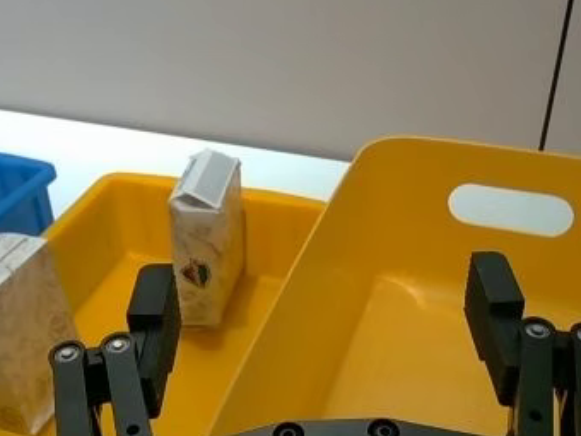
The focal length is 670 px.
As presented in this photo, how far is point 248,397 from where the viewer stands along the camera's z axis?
11.32 inches

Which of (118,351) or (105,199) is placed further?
(105,199)

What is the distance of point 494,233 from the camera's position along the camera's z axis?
1.508 ft

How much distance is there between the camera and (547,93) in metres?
0.563

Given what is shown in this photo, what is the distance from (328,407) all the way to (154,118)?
409 millimetres

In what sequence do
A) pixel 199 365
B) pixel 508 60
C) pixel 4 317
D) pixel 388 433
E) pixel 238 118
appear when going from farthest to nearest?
pixel 238 118, pixel 508 60, pixel 199 365, pixel 4 317, pixel 388 433

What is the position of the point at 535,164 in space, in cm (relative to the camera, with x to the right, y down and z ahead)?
(15.5, -3.4, 42.1)

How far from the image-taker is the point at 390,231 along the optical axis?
47.5 cm

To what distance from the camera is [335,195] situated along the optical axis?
393 mm

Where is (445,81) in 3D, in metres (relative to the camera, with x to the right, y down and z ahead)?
(0.136, -0.120, 0.588)

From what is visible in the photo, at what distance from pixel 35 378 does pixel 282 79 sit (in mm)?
365

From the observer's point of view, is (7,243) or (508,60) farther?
(508,60)

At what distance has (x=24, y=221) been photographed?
1.650ft

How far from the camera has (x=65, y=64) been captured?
0.701 m

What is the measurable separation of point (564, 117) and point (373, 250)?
227mm

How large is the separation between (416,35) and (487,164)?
0.190m

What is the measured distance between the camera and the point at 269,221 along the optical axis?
477 millimetres

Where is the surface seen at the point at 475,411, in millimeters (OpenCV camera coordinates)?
(111, 116, 402)

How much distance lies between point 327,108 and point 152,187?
21.4 centimetres

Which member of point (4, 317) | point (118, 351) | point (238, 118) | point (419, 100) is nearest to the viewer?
point (118, 351)

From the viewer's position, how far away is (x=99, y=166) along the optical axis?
65.5 centimetres

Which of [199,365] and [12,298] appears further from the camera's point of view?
[199,365]

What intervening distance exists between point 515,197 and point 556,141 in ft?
0.199
